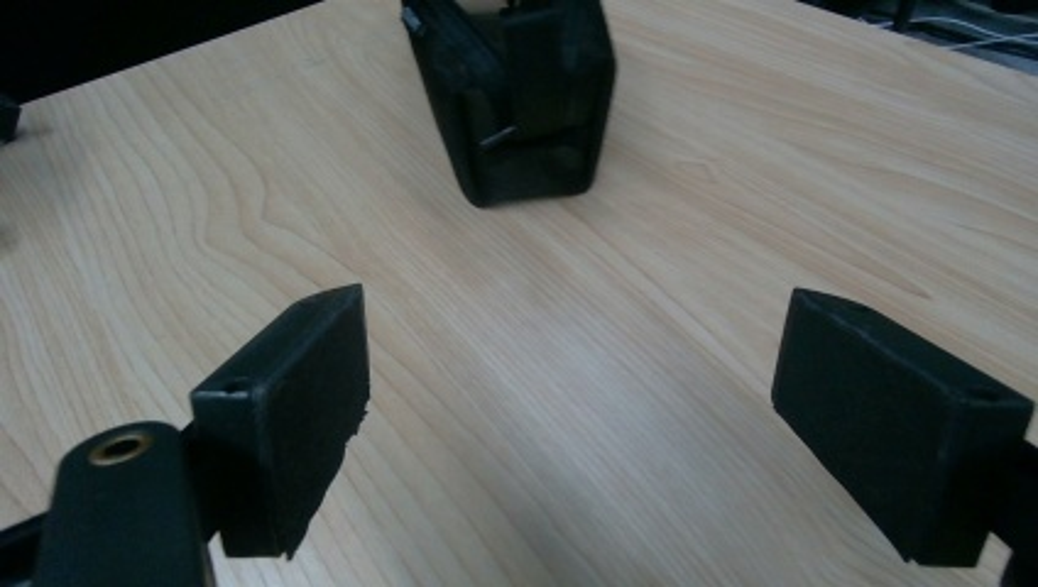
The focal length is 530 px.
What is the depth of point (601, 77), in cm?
19.7
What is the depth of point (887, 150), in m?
0.248
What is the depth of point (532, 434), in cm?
16.6
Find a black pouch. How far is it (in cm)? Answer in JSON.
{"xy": [517, 67], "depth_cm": 17.8}
